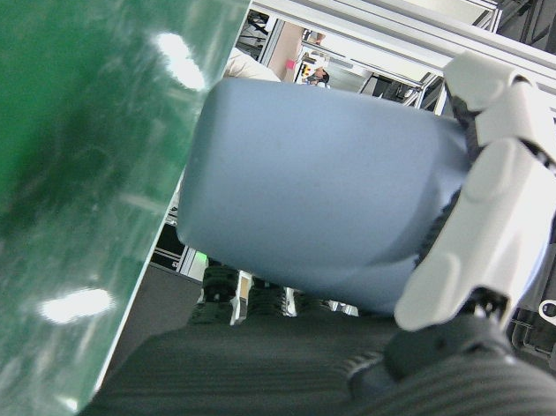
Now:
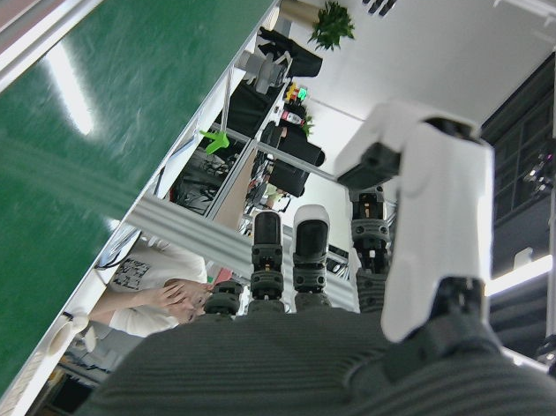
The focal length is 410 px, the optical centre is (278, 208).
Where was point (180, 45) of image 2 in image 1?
out of view
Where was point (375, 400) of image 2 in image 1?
on the gripper
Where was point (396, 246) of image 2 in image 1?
moved
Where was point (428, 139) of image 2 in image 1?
moved
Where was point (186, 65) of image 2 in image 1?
out of view
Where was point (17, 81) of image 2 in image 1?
out of view
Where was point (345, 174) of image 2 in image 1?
moved
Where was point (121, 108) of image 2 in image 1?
out of view
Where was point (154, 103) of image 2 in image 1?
out of view
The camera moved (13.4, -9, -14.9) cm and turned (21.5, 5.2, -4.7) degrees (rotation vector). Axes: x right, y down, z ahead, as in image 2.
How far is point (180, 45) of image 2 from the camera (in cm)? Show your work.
Match in image 1: out of view, so can't triangulate
Depth by eye ≈ 44.5 cm
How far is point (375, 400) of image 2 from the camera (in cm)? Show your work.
Match in image 1: it moves with the camera, so can't triangulate
Depth by eye ≈ 9.7 cm
